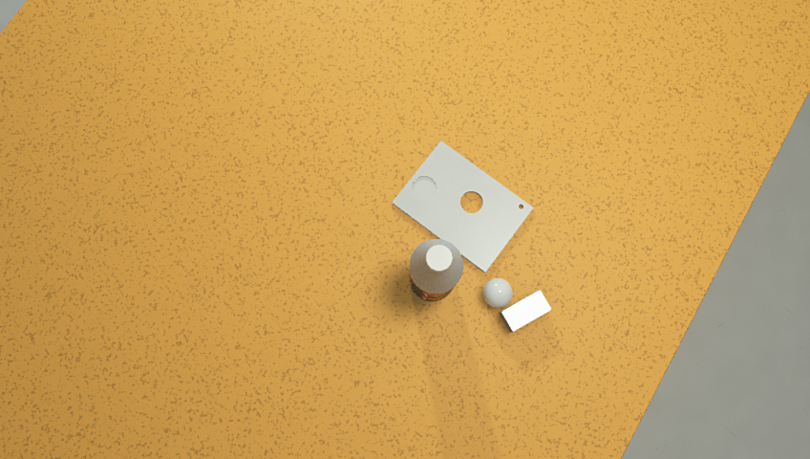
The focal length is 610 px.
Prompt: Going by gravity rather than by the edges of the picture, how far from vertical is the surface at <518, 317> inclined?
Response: 90°.

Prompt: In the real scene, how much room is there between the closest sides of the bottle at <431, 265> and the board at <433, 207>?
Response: 0.022 m.

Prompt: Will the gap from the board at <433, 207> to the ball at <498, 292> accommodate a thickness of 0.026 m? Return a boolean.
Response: False

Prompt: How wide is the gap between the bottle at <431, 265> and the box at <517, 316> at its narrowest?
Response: 0.076 m.

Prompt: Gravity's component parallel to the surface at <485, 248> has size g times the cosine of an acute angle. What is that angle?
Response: 90°.

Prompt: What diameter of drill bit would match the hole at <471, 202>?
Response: 0.035 m.

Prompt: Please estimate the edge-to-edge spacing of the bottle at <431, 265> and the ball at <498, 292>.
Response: 0.043 m.

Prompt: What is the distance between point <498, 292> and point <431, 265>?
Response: 0.203 m.

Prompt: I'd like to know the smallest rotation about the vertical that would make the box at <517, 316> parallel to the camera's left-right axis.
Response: 29°.

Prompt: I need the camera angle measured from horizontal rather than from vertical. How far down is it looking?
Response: 79°.

